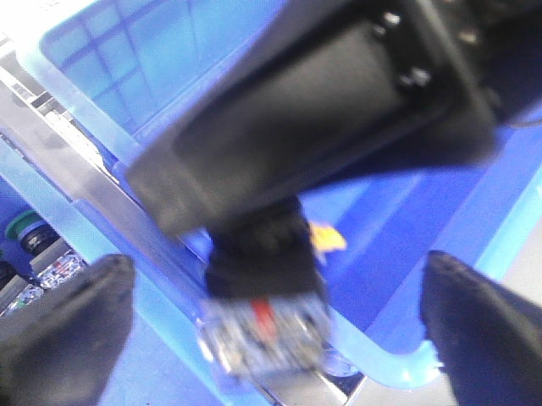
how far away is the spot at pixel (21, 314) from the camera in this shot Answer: 7.8 cm.
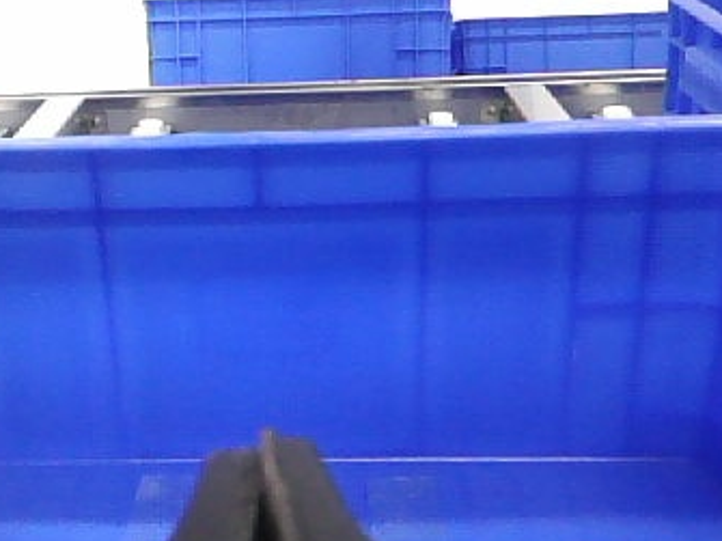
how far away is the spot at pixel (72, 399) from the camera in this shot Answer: 48.3 cm.
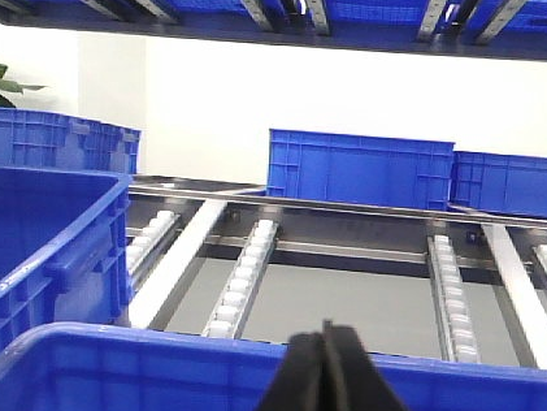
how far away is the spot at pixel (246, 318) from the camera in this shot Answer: 84.8 cm.
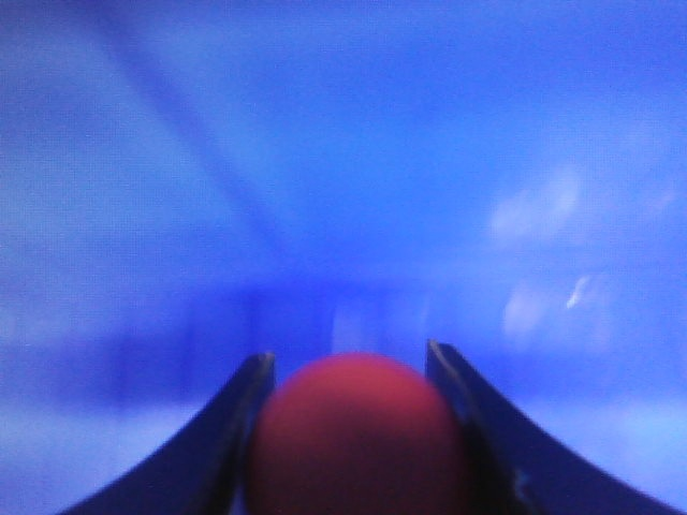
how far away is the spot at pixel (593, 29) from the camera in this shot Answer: 8.4 cm.
